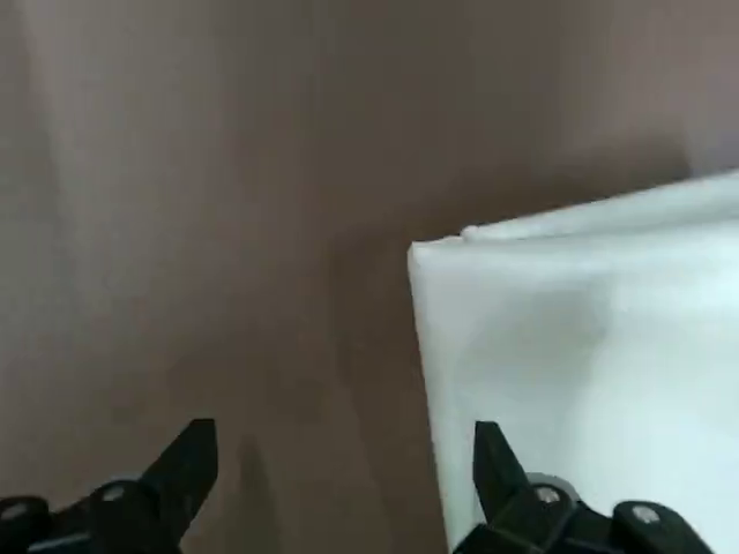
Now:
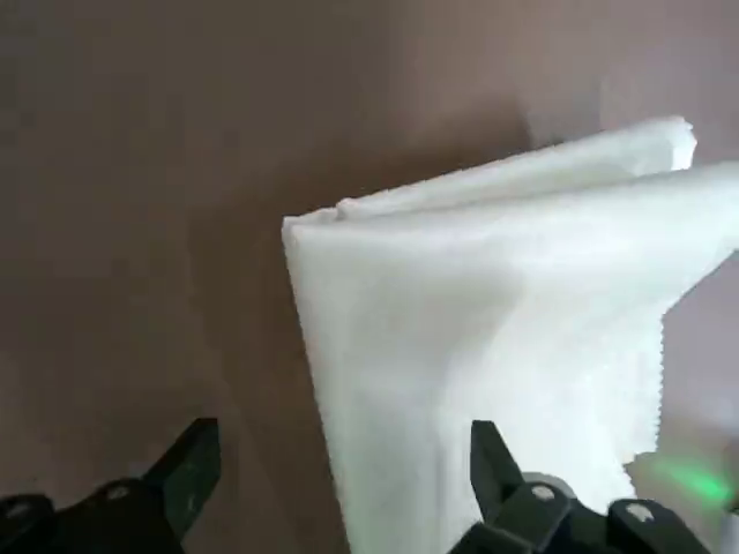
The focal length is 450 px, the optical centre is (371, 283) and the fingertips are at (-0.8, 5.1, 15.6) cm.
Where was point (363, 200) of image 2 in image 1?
[487, 228]
